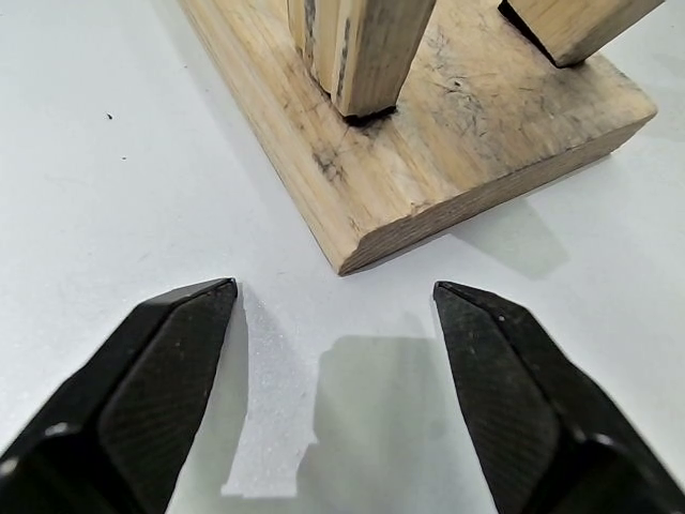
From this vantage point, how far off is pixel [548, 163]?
about 11.6 centimetres
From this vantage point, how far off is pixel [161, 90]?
about 12.7 centimetres
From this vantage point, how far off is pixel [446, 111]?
about 11.0 centimetres
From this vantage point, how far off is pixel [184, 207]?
about 11.2 centimetres
